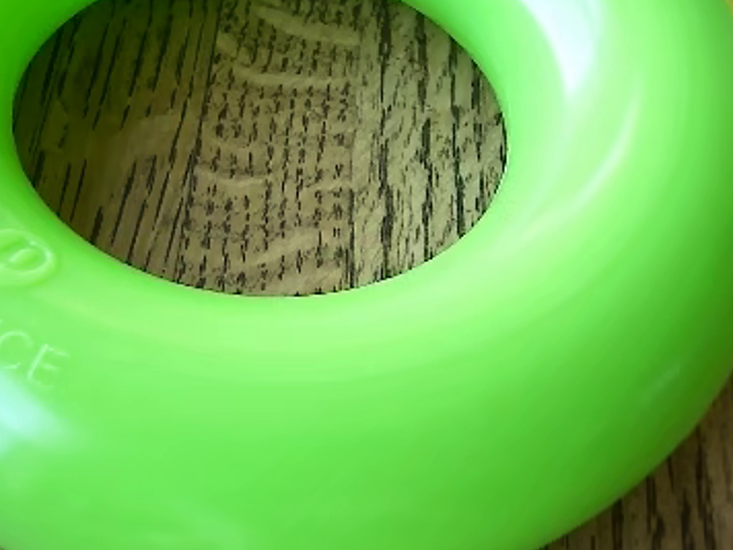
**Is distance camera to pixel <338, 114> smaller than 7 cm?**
no

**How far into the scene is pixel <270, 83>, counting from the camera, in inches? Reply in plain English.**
The camera sees pixel <270, 83> at a depth of 4.6 in.

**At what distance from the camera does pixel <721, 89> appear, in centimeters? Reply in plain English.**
From the lens, pixel <721, 89> is about 8.8 cm away.

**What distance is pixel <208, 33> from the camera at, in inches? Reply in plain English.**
The estimated depth of pixel <208, 33> from the camera is 4.7 in.

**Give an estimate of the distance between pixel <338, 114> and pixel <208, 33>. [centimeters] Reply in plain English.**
Pixel <338, 114> and pixel <208, 33> are 1.8 cm apart.

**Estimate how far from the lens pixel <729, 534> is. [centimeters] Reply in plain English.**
From the viewpoint of this photo, pixel <729, 534> is 9.0 cm away.

